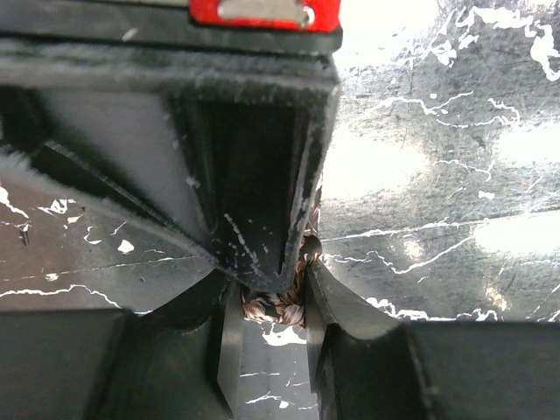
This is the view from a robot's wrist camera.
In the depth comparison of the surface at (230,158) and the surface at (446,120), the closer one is the surface at (230,158).
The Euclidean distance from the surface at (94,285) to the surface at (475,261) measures 7 in.
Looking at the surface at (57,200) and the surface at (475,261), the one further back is the surface at (475,261).
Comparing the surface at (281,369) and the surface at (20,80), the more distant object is the surface at (281,369).
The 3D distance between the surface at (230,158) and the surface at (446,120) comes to 4 in.
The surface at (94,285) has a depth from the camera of 6 in.
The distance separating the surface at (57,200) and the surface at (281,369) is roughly 6 in.
